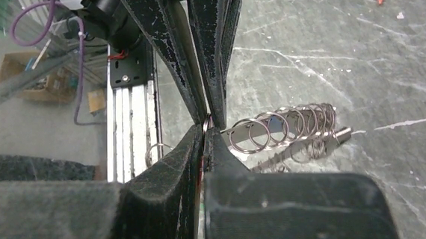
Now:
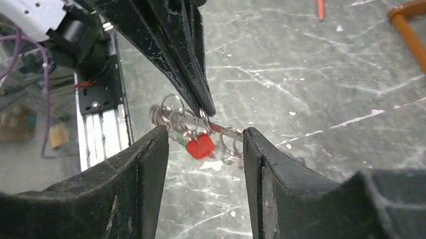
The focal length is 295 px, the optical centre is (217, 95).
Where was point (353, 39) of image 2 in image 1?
[416, 29]
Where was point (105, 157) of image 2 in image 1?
[132, 132]
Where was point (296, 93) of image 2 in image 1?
[339, 86]
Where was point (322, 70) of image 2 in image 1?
[373, 62]
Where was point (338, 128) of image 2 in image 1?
[385, 131]
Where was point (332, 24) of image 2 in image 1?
[392, 9]
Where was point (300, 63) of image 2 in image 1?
[349, 52]
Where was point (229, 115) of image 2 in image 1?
[262, 103]
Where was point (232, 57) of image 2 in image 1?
[271, 40]
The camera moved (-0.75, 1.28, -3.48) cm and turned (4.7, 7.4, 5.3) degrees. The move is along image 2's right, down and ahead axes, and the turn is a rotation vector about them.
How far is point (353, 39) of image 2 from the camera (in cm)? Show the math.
Same point in image 1: (416, 29)
Lens distortion: small
Corrected for the turn = (416, 29) rotated by (-4.7, -7.4, -5.3) degrees = (357, 43)
Disparity in x = 357 - 353 = 4 px, too small to triangulate
Estimated depth ≈ 56.3 cm
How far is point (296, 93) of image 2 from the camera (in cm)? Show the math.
Same point in image 1: (339, 86)
Lens distortion: small
Corrected for the turn = (339, 86) rotated by (-4.7, -7.4, -5.3) degrees = (296, 101)
Disparity in y = 101 - 93 = 8 px, too small to triangulate
Estimated depth ≈ 52.9 cm
